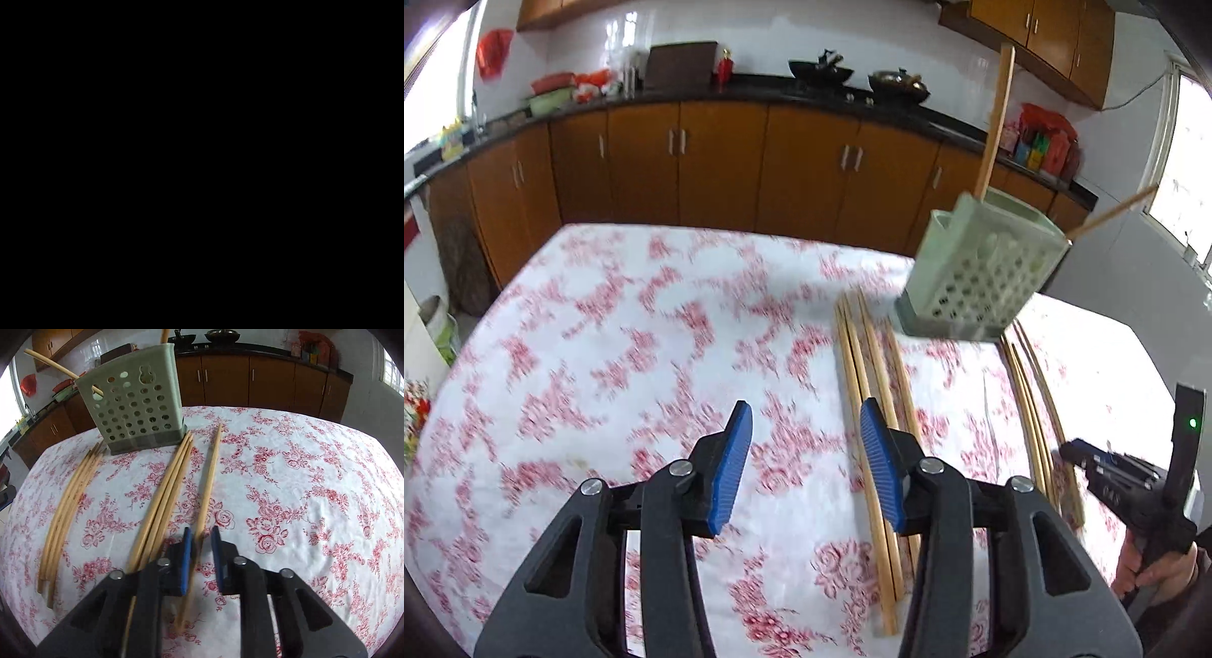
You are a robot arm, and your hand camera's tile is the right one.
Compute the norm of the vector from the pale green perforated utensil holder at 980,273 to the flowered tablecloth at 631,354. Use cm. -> 29 centimetres
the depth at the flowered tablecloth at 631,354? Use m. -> 0.22 metres
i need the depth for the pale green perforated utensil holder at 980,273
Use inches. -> 9 inches
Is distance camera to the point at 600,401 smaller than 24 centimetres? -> yes
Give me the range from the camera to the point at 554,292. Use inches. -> 10 inches
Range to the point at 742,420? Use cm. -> 10 centimetres
